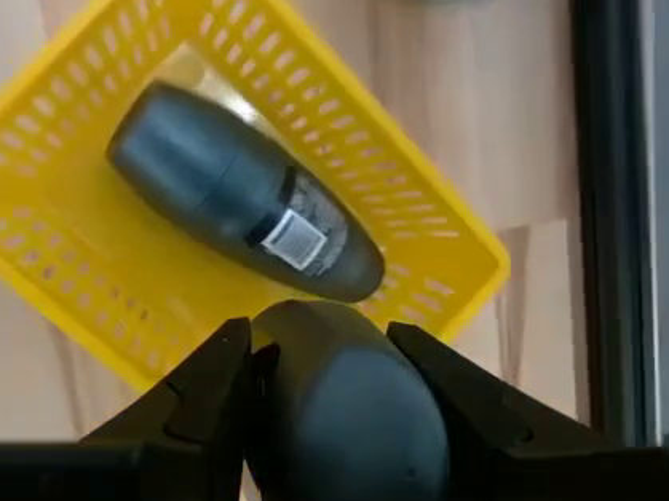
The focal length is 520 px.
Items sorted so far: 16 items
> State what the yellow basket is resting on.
The yellow basket is resting on a surface with a light wood-grain look.
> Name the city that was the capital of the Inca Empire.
Cusco
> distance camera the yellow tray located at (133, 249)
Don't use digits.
eight inches
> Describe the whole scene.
A yellow plastic basket with slotted sides sits on a light wood-grain surface, with a dark bottle lying inside it. A black gripper in the foreground holds another dark, rounded object. A dark edge runs along the right side of the view.
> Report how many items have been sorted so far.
So far, 16 items have been sorted.
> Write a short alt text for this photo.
A black gripper holds a dark rounded object over a yellow basket with a dark bottle inside.
